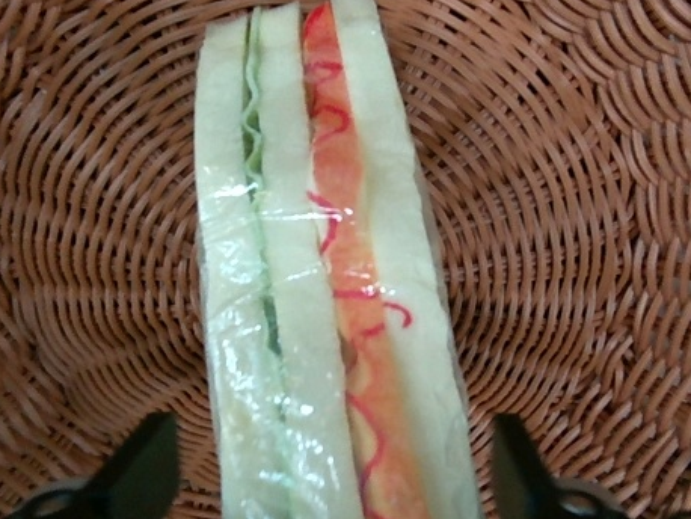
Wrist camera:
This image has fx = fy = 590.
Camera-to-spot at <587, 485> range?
~19.4 cm.
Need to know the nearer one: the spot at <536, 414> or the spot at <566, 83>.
The spot at <566, 83>.
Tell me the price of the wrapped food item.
I can't tell its price from the photo.
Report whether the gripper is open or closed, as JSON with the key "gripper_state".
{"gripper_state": "open"}
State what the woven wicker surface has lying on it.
A sandwich in clear plastic wrap is lying on the wicker.
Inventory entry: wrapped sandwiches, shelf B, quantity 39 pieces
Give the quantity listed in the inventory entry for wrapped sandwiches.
39 pieces
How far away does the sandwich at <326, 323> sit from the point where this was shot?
~11.8 cm.
